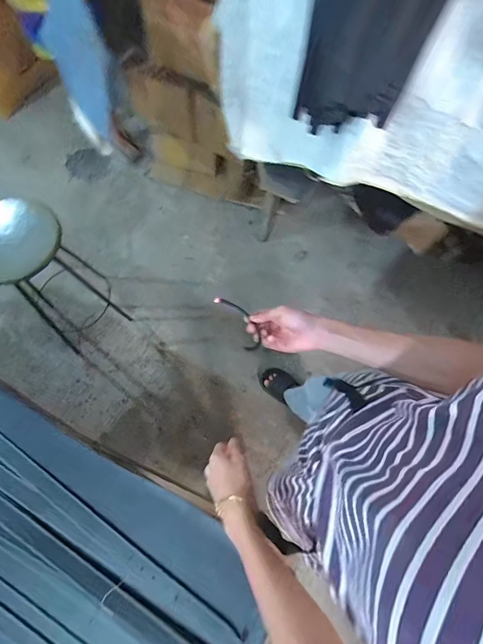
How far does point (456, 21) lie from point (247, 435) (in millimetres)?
1383

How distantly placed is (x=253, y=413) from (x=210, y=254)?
812mm

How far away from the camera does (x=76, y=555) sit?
1.896 feet

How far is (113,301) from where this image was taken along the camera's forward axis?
5.096 feet

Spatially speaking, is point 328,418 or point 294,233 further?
point 294,233

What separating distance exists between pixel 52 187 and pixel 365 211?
65.29 inches

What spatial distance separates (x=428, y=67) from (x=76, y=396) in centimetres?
164.3

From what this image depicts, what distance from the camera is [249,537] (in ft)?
1.430

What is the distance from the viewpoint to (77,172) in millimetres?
1824

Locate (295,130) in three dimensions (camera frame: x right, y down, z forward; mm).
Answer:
(167, -586, 1029)

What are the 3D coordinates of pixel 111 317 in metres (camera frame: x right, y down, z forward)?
(-0.591, -0.019, 1.524)

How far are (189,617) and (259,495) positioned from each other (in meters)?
0.867

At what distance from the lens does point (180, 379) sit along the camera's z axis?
1.485 m

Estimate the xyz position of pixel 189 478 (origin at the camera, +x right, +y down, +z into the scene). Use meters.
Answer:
(-0.202, 0.615, 1.321)

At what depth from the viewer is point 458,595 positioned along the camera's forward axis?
0.159 meters

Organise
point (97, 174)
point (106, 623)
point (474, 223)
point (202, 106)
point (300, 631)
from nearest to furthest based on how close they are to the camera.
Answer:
point (300, 631) < point (106, 623) < point (474, 223) < point (202, 106) < point (97, 174)

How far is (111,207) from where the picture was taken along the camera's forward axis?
1917 millimetres

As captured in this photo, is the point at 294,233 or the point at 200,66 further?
the point at 294,233

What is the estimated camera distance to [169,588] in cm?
55.8

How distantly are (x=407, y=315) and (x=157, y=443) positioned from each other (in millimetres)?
1277

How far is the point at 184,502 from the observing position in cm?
61.8

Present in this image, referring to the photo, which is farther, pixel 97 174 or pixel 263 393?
pixel 97 174

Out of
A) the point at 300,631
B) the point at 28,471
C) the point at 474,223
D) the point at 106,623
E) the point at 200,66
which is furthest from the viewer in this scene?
the point at 200,66
